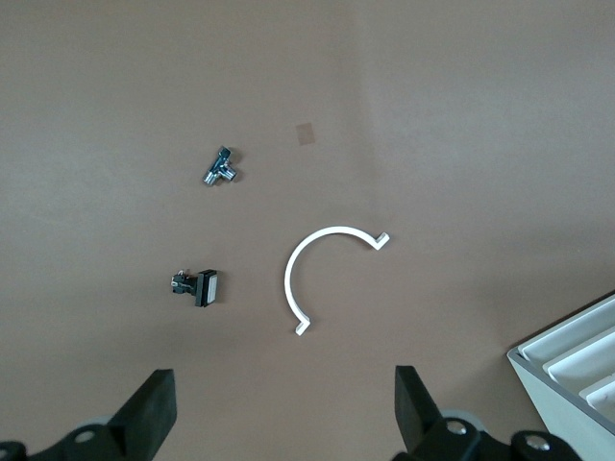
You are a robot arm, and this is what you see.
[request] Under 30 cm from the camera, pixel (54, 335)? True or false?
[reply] False
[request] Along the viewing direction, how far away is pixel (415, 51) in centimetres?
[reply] 54.1
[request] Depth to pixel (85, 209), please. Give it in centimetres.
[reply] 55.1
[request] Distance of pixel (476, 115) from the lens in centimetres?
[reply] 55.0
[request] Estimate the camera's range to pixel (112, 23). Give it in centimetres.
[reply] 52.9
